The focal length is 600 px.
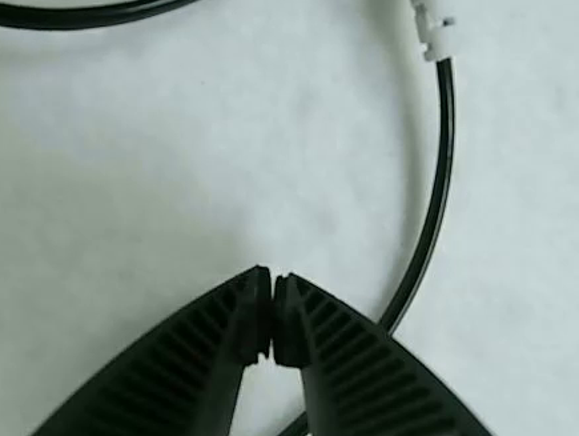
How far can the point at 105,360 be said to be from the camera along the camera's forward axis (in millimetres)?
131

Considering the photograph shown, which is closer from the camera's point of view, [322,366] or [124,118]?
[322,366]

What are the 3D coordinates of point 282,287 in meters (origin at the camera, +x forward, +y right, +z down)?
(0.122, -0.001, 0.014)

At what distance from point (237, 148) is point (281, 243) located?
0.02m

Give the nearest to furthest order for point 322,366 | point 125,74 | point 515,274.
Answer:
point 322,366
point 125,74
point 515,274

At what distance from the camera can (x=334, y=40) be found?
0.13 m

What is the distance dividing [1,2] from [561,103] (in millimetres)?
124

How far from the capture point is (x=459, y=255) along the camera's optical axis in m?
0.14

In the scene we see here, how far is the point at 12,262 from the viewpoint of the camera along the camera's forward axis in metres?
0.13

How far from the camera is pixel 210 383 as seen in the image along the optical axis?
0.312 feet

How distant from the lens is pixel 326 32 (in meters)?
0.13

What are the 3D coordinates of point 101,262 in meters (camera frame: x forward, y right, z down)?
(0.129, -0.040, 0.009)

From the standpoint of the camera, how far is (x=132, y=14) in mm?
121

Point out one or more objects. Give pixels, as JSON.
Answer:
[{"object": "black cord", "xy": [437, 188]}]

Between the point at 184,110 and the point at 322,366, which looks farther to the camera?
the point at 184,110

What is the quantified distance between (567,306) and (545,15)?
0.228 ft

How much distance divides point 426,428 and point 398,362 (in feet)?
0.05

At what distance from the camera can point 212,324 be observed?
10.7 centimetres
